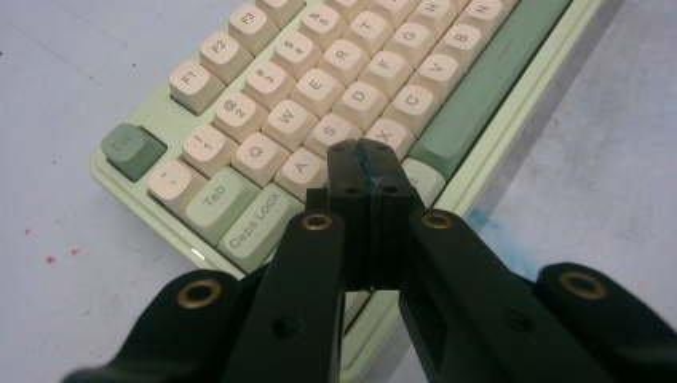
Ignore everything else; how wide is the key at (320, 78)? No need to be exact. 16 mm
